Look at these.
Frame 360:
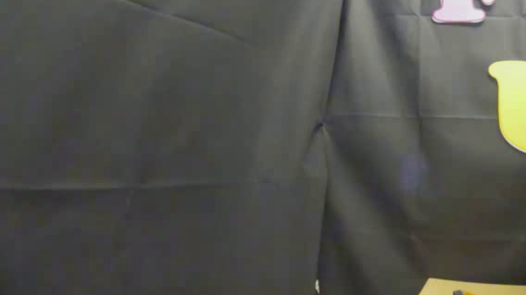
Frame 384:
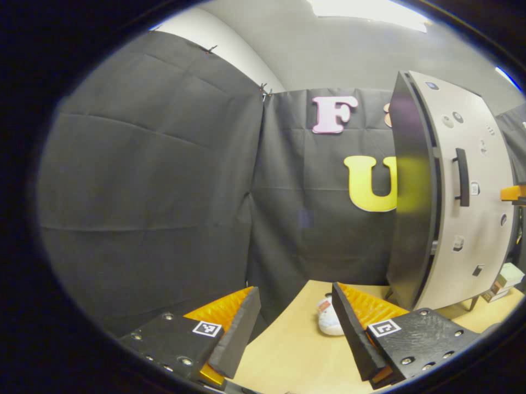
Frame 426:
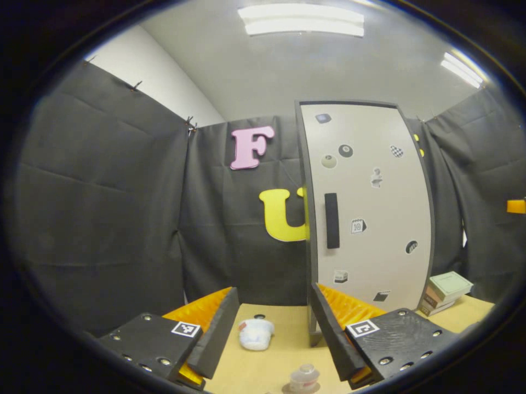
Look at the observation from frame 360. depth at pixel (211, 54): 28 inches
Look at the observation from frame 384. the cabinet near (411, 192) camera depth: 16 inches
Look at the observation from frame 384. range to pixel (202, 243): 30 inches
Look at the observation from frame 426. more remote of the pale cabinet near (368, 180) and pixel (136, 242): Pixel (136, 242)
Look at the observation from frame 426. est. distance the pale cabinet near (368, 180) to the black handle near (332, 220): 7 inches
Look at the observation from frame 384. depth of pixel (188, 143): 28 inches
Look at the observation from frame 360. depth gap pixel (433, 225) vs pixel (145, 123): 6 inches
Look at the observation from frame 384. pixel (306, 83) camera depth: 91 inches
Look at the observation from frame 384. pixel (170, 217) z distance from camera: 25 inches
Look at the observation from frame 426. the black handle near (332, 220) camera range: 15 inches
